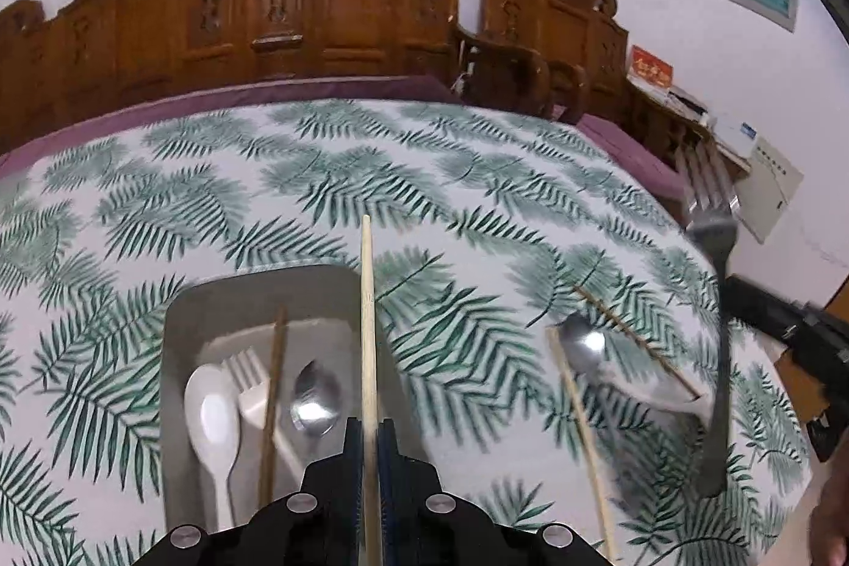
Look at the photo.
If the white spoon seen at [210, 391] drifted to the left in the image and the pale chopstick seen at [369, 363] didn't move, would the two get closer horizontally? No.
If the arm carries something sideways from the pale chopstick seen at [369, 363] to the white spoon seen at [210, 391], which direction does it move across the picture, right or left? Left.
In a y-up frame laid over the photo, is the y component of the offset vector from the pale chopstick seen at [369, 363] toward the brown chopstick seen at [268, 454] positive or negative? Negative.
